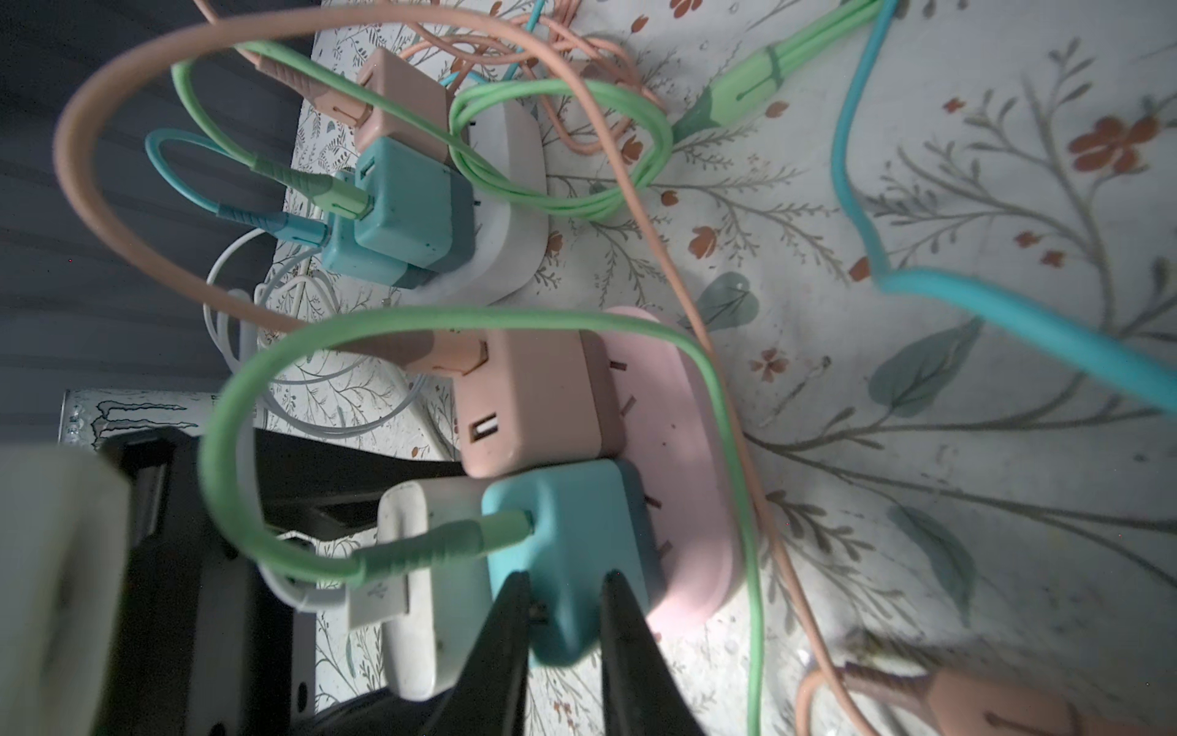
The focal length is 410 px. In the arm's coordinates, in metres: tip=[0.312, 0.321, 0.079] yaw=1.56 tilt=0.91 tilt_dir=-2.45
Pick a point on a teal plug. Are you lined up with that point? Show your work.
Teal plug: at (572, 530)
Spot straight below the gripper: (563, 594)
Gap right in the picture ≈ 0.000 m
Gap up in the picture ≈ 0.013 m
Picture right, in the arm's axes = (cos(yaw), sin(yaw)) = (cos(1.56), sin(1.56)) = (0.011, 1.000)
Picture up, in the arm's axes = (-sin(yaw), cos(yaw)) = (-1.000, 0.011)
Move = gap right · picture right + gap up · picture up = 0.000 · (0.011, 1.000) + 0.013 · (-1.000, 0.011) = (-0.013, 0.000) m
Target = tip + move = (0.312, 0.321) + (-0.013, 0.000) = (0.299, 0.321) m
Length of the move = √((-0.013)² + 0.000²) = 0.013 m
Lined up (within 0.02 m)? 0.013 < 0.02, so yes
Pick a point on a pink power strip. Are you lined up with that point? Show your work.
Pink power strip: at (688, 446)
Spot straight below the gripper: (563, 594)
Gap right in the picture ≈ 0.014 m
Gap up in the picture ≈ 0.030 m
Picture right, in the arm's axes = (cos(yaw), sin(yaw)) = (cos(1.56), sin(1.56)) = (0.011, 1.000)
Picture up, in the arm's axes = (-sin(yaw), cos(yaw)) = (-1.000, 0.011)
Move = gap right · picture right + gap up · picture up = 0.014 · (0.011, 1.000) + 0.030 · (-1.000, 0.011) = (-0.030, 0.014) m
Target = tip + move = (0.312, 0.321) + (-0.030, 0.014) = (0.282, 0.335) m
Length of the move = √((-0.030)² + 0.014²) = 0.033 m
Lined up (within 0.02 m)? 0.033 ≥ 0.02, so no
